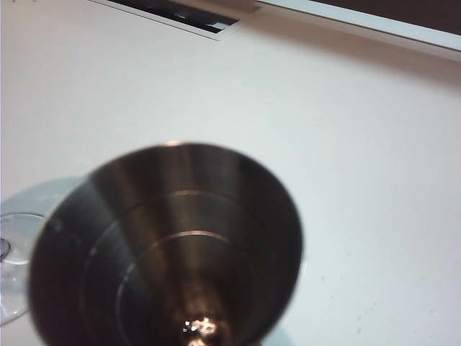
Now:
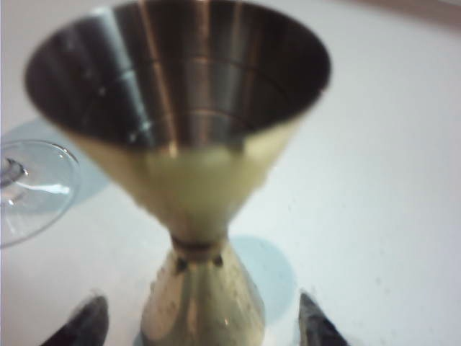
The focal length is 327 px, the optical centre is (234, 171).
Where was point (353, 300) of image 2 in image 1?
out of view
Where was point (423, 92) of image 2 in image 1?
[401, 149]
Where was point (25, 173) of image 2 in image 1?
[13, 250]
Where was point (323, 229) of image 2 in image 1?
[300, 302]
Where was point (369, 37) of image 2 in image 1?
[350, 92]
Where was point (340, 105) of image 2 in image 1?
[320, 165]
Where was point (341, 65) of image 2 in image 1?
[323, 122]
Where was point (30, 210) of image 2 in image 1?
[17, 289]
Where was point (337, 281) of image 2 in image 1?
out of view
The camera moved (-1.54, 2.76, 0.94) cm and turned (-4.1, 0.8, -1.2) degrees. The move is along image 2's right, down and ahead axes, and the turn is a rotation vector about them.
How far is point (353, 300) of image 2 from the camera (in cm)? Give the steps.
In image 1: out of view, so can't triangulate
Depth: about 14.9 cm
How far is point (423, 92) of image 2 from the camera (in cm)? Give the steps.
In image 1: (401, 149)
Lens distortion: small
Corrected for the turn = (401, 149) rotated by (4.1, -0.8, 1.2) degrees = (397, 129)
Shift in y = 129 - 92 = 37 px
Pixels from centre = 129 - 171 = -42 px
Depth = (focal length * move down - pixels from centre * move ahead) / shift = (327 * 2.76 - (-42) * 0.94) / 37 = (902.52 - (-39.48)) / 37 = 942 / 37 = 25.5 cm
